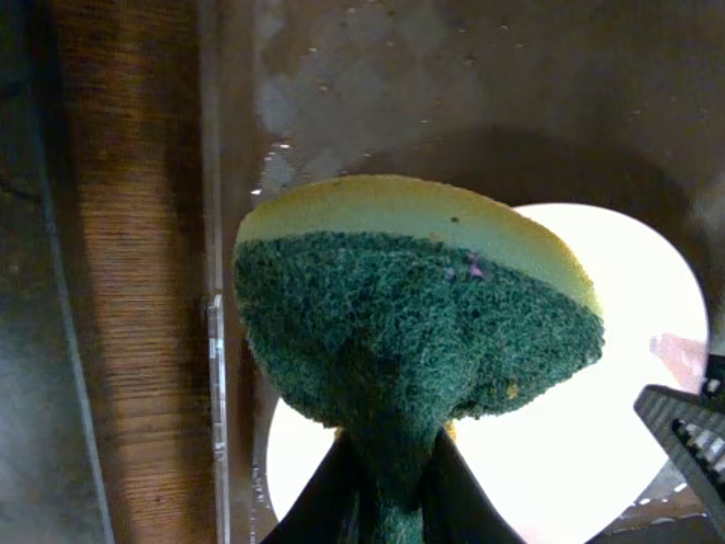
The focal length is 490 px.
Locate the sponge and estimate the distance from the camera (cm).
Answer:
(411, 316), 7.7 cm

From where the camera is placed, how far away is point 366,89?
151mm

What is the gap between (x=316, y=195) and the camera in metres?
0.087

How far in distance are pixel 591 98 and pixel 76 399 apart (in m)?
0.205

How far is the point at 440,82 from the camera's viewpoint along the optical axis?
15.4 centimetres

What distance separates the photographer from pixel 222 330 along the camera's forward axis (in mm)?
172

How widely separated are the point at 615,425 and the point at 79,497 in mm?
234

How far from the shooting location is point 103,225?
152mm

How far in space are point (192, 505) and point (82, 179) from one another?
13.1cm

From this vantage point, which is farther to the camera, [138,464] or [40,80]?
[138,464]

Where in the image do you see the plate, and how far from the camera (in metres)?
(638, 348), 0.216 metres

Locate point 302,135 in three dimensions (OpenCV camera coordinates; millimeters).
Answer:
(-18, -42, 152)

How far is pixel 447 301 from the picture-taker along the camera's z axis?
0.078 m

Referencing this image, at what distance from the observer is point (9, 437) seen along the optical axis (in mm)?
170

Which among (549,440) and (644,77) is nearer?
(644,77)

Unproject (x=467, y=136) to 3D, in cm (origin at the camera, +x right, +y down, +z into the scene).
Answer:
(3.6, -4.5, 16.3)

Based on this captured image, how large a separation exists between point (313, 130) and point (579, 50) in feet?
0.307

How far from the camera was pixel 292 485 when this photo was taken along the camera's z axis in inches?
7.68

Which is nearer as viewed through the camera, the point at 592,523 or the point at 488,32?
the point at 488,32
